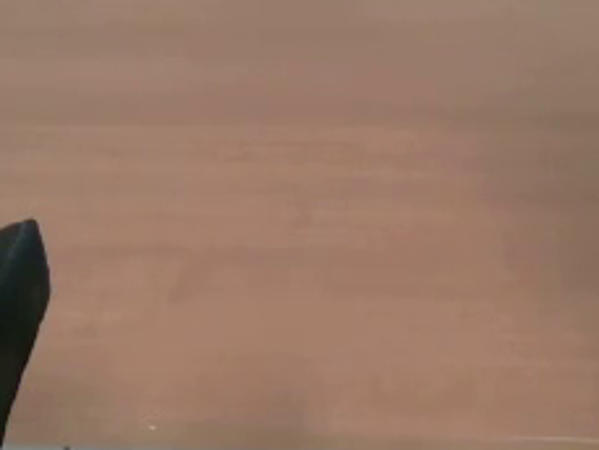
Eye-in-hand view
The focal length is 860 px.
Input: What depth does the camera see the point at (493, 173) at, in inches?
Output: roughly 20.1 in
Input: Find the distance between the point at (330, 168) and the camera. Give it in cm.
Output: roughly 51.7 cm
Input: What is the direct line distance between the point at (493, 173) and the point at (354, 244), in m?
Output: roughly 0.106 m
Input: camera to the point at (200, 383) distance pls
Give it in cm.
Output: roughly 38.6 cm
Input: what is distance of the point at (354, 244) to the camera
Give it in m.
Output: roughly 0.462 m
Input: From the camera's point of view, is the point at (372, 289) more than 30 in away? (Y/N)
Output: N
